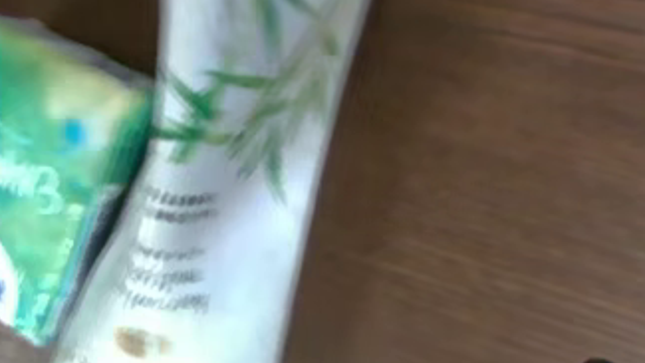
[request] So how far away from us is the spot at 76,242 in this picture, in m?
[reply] 0.163 m
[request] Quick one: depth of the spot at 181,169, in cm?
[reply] 12.5 cm
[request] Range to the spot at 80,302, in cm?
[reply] 15.3 cm
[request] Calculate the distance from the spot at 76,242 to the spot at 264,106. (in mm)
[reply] 68 mm
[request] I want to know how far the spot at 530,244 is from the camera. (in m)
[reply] 0.163 m
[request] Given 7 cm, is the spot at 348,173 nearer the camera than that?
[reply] nope
